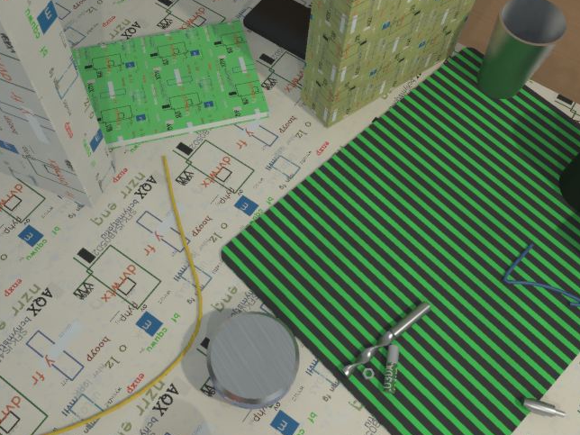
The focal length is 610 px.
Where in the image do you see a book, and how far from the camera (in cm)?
(171,84), 71.1 cm

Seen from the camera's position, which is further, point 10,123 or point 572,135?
point 572,135

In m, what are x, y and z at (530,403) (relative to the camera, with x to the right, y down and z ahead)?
(0.220, 0.170, 0.572)

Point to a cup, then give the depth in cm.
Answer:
[515,53], 66.3 cm

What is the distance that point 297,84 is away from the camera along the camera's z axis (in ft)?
2.419

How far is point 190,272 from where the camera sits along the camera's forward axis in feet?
2.042

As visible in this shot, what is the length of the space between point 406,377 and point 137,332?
0.262 meters

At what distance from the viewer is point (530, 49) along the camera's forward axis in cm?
65.1

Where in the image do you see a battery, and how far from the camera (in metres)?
(391, 369), 0.578 metres

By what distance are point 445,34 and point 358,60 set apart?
0.144 meters

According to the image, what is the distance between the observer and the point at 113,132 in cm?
67.6

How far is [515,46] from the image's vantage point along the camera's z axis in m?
0.654

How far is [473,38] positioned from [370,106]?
1.348ft

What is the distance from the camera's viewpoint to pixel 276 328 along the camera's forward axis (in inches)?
22.29

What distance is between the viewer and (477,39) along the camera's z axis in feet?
3.393

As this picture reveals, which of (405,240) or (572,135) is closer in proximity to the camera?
(405,240)

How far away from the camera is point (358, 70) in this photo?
0.646 m

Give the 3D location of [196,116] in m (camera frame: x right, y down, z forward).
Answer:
(-0.106, -0.115, 0.692)

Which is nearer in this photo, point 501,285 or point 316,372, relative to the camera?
point 316,372

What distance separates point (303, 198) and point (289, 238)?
0.163 ft
